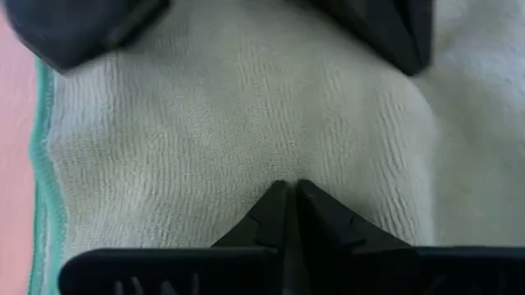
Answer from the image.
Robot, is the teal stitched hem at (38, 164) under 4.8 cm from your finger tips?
no
